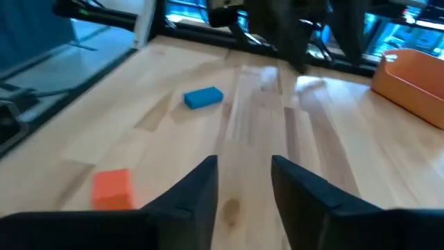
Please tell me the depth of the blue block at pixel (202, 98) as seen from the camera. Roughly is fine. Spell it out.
fourteen inches
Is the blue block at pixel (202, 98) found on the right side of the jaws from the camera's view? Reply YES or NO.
NO
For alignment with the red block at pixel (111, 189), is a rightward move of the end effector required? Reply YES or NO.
NO
